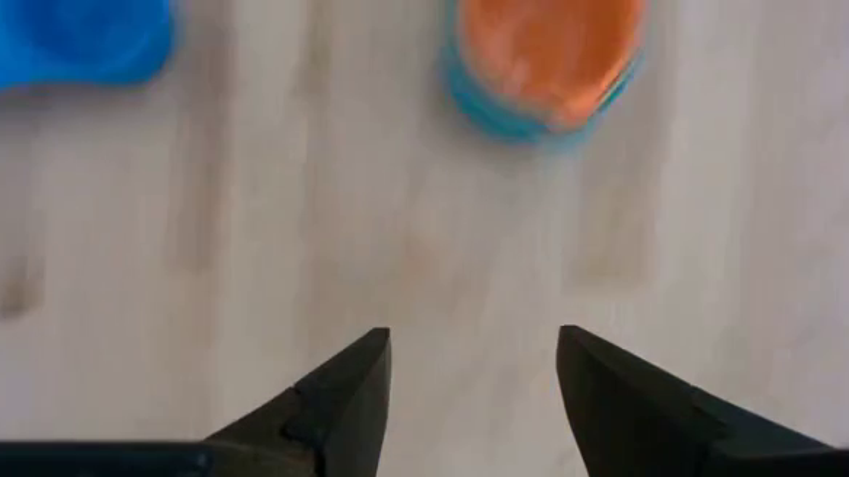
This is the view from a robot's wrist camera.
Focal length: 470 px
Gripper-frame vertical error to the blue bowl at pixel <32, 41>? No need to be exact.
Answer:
The gripper should go 8 centimetres up.
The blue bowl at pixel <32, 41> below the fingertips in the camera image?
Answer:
No.
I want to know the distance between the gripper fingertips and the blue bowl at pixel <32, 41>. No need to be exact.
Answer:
Something like 24 centimetres.
